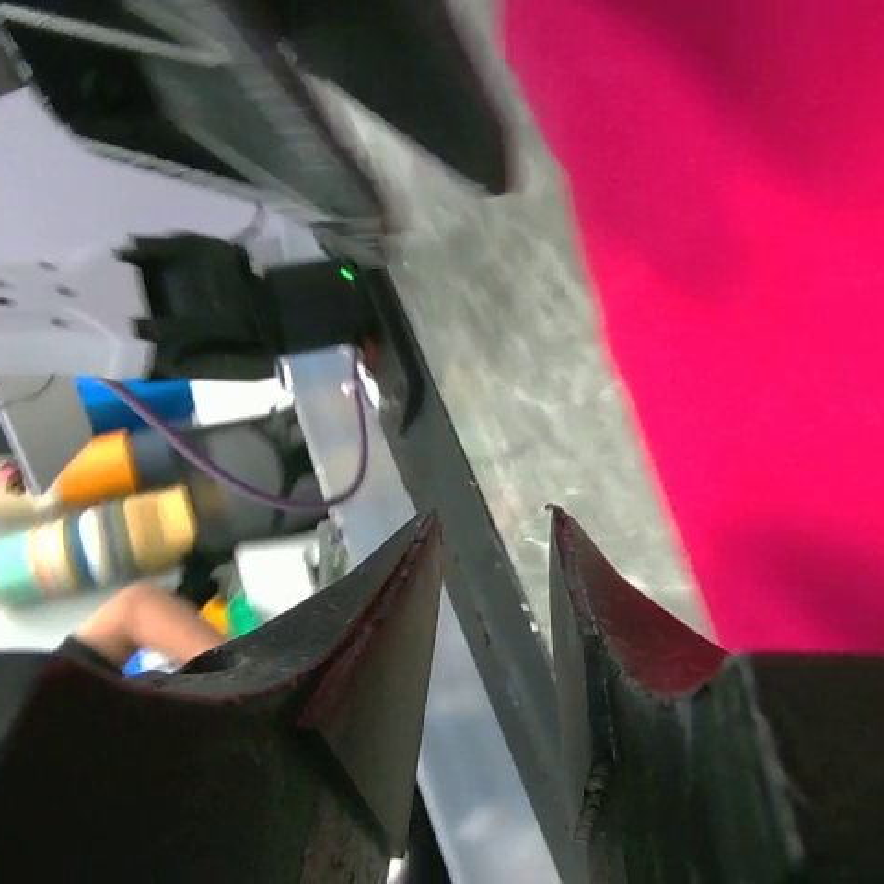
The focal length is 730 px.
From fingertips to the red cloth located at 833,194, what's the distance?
~9.8 centimeters
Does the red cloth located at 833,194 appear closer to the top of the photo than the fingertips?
yes
